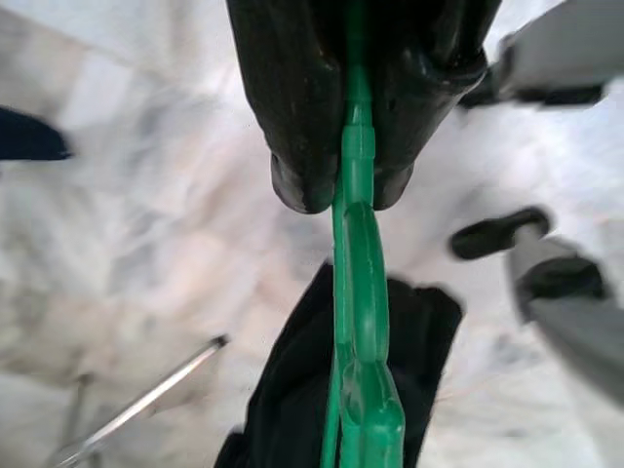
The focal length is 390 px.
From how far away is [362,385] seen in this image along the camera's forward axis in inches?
2.52

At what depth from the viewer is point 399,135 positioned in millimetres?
66

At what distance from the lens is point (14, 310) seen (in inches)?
41.55

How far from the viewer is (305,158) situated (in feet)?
0.23

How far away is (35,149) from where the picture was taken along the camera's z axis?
77.6 cm

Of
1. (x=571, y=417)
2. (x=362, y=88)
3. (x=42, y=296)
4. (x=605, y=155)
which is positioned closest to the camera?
(x=362, y=88)

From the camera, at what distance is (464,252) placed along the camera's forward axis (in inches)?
29.51

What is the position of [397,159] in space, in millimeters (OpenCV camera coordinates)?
(16, -15, 72)

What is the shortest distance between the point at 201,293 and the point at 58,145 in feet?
1.43

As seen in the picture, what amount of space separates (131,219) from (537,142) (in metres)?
0.86

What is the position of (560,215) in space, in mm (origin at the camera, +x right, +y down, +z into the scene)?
(452, -48, 705)

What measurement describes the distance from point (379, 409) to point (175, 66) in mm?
881

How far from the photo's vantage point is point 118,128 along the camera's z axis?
0.86 metres

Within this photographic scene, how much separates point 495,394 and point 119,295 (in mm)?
924

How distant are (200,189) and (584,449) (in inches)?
41.23

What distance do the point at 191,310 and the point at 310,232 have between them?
361 millimetres

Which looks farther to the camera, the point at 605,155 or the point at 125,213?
the point at 125,213

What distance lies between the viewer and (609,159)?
2.168 feet

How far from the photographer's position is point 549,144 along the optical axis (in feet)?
2.21

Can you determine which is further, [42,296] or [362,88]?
[42,296]

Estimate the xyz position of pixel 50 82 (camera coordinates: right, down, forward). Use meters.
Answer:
(-0.597, -0.365, 0.878)

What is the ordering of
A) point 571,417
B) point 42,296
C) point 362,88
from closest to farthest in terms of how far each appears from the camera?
1. point 362,88
2. point 571,417
3. point 42,296

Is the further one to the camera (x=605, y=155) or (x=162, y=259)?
(x=162, y=259)
